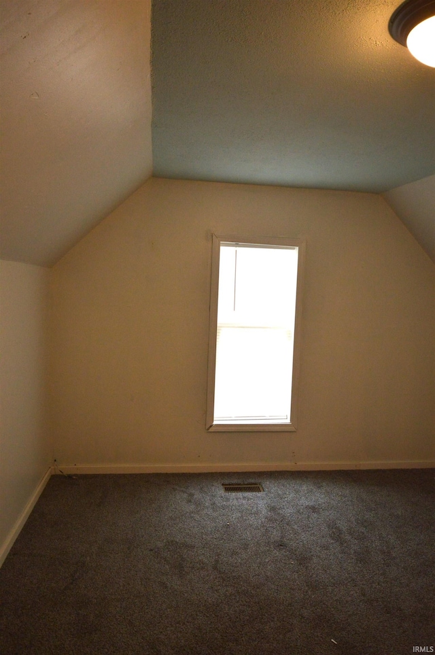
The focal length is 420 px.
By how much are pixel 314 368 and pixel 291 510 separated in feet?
3.89

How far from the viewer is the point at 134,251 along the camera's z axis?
3387 millimetres

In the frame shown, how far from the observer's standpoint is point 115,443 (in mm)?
3494

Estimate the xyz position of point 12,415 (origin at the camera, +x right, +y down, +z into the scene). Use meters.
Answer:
(-1.22, 0.52, 2.50)

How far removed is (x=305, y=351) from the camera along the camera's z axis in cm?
364

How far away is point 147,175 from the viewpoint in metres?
3.17

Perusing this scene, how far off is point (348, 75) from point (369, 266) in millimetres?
2212

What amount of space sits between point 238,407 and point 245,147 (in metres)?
2.11

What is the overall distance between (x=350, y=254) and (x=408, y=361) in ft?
3.65

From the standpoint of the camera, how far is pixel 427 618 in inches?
80.6

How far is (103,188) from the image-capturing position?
2.54 metres

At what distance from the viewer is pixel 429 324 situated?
3.79 metres

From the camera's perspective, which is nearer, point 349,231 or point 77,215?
point 77,215

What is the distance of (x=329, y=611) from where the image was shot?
2.08m

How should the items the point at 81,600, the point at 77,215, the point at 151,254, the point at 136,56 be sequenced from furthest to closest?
the point at 151,254 → the point at 77,215 → the point at 81,600 → the point at 136,56

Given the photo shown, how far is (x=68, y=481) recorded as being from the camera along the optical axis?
3324 millimetres

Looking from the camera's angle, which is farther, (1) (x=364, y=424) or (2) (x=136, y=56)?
(1) (x=364, y=424)

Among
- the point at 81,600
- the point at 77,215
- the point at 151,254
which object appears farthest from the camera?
the point at 151,254

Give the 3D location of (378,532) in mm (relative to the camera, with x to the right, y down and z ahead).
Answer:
(1063, 1357, 2783)

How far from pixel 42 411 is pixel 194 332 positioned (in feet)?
4.33

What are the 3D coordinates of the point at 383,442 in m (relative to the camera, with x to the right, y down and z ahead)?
(1.51, 1.04, 3.82)

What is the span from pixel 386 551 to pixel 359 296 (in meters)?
1.99
